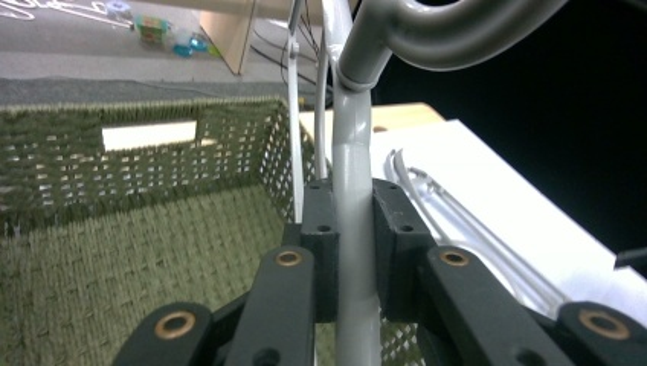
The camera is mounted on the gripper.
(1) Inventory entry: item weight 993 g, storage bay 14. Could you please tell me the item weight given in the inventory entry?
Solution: The item weight is given as 993 g.
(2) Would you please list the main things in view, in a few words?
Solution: Black gripper, pale grey tubes, green woven basket, white surface, cables
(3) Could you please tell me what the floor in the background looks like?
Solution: Grey and carpet-like
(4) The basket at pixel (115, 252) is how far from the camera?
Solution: Around 29.7cm
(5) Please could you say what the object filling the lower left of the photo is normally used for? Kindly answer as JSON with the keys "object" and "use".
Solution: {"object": "basket", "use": "holding or storing items"}
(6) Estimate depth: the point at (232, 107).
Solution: Around 32.8cm
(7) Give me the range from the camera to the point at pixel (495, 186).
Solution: Around 64.0cm
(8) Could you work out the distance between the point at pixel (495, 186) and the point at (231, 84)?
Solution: Around 139.5cm
